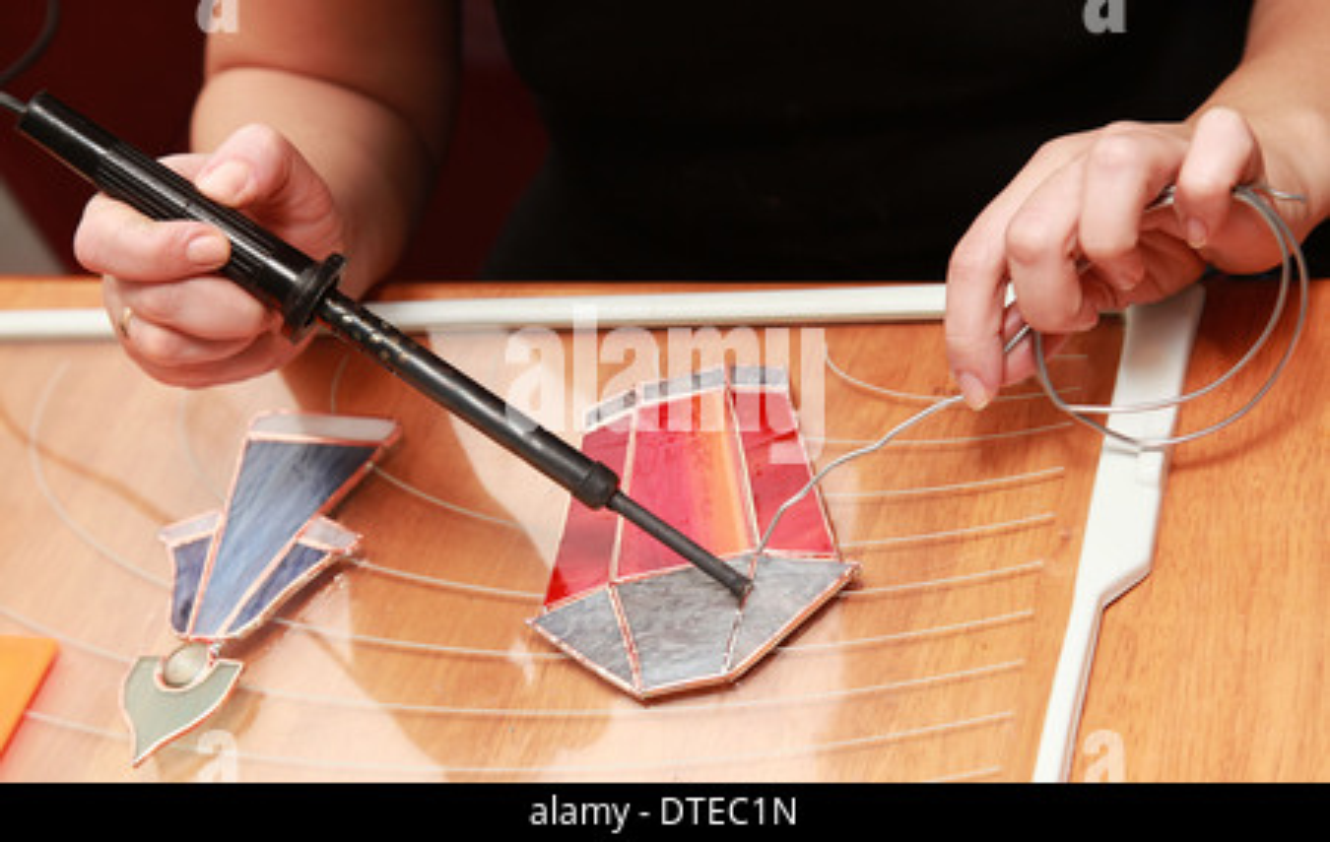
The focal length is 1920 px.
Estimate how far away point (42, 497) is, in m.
0.70
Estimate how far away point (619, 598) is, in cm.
62.5
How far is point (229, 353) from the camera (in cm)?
68.7
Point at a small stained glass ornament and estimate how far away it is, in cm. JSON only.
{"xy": [249, 562], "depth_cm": 65.7}
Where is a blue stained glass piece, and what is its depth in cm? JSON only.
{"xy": [270, 518], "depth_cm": 66.9}
